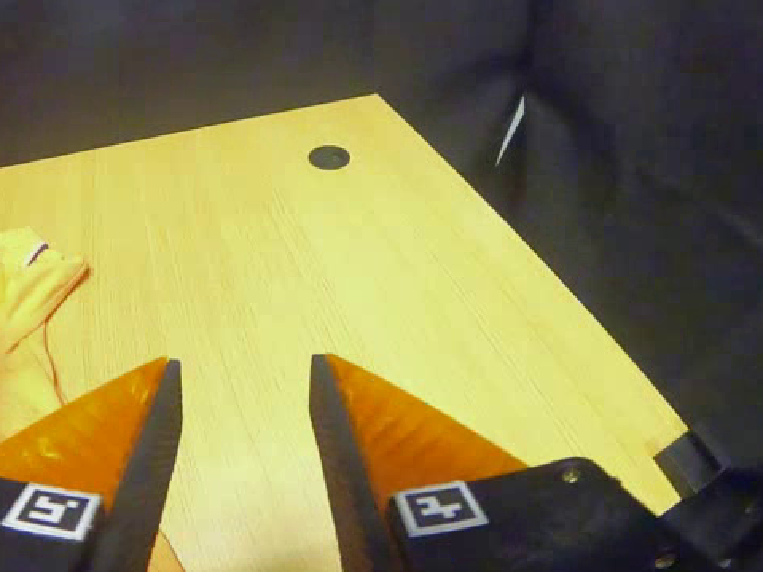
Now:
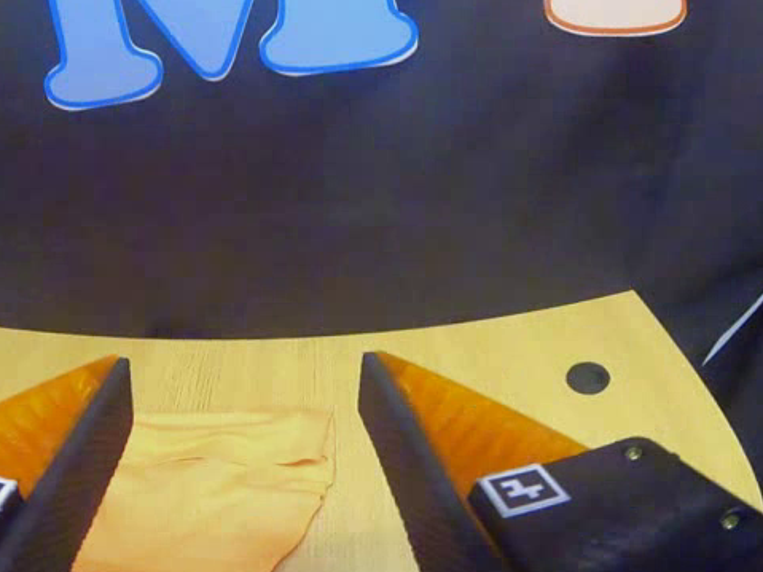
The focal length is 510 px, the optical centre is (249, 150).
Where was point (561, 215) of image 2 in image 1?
[273, 20]
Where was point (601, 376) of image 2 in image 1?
[341, 156]
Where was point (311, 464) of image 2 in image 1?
[90, 231]
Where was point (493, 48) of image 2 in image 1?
out of view
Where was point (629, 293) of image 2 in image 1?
[371, 95]
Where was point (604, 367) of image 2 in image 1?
[344, 149]
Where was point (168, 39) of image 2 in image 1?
out of view
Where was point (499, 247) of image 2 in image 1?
[225, 51]
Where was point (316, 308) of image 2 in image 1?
[87, 120]
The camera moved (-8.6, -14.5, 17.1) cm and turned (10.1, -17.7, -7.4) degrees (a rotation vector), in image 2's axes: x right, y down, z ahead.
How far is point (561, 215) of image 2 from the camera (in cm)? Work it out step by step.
In image 1: (273, 20)
Lens distortion: too large to triangulate
Depth: about 48.7 cm
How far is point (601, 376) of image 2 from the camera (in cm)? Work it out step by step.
In image 1: (341, 156)
Lens distortion: too large to triangulate
Depth: about 41.1 cm
